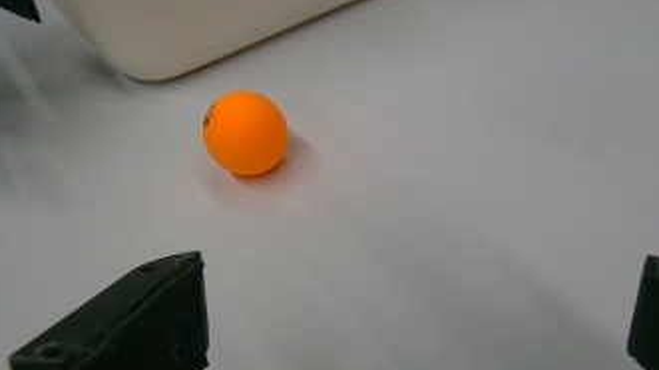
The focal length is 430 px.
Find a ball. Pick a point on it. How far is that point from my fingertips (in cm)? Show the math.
Where the fingertips would meet: at (407, 257), depth ~ 11.2 cm
Ball: at (245, 132), depth ~ 19.7 cm
Forward = object depth - fingertip depth = 19.7 - 11.2 = 8.5 cm
Right of the fingertips ~ -6.7 cm
Down from the fingertips ~ -5.2 cm
Distance = sqrt(forward**2 + right**2 + down**2) = sqrt(8.5**2 + (-6.7)**2 + (-5.2)**2) = 12.0 cm
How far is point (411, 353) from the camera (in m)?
0.16
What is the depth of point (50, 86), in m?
0.29
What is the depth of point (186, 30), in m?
0.26
